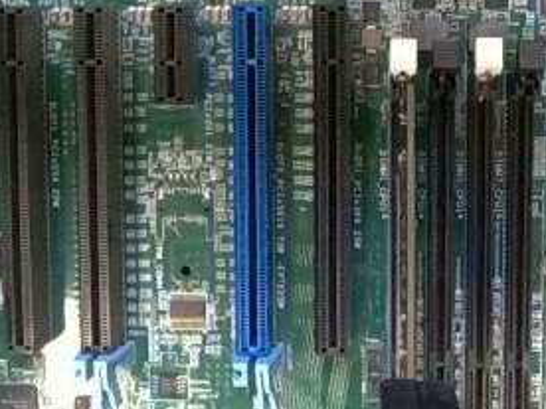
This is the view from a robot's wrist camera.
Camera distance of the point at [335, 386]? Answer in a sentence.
The image puts the point at [335, 386] at a depth of 21.0 cm.
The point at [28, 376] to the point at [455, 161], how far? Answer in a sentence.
The distance from the point at [28, 376] to the point at [455, 161] is 12.9 cm.
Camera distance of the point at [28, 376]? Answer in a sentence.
The image puts the point at [28, 376] at a depth of 22.1 cm.
